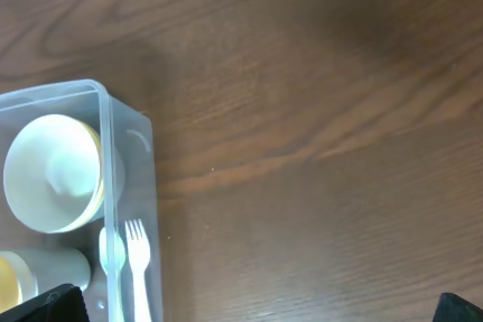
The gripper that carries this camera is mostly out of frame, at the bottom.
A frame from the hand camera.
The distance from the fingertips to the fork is 0.285 m.
